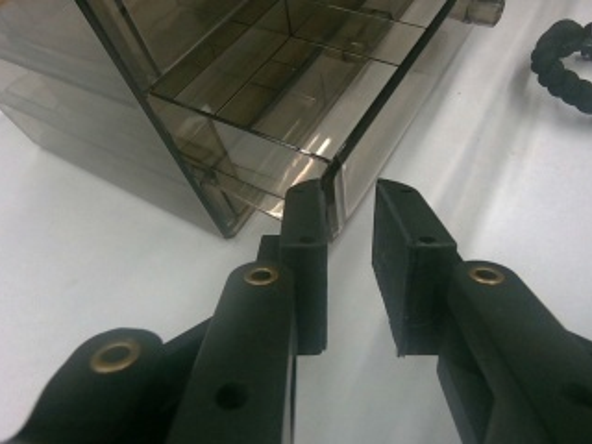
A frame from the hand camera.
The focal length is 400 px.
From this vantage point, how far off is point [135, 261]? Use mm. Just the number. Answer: 169
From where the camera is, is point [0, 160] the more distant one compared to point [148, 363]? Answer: yes
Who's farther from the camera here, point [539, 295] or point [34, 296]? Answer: point [34, 296]
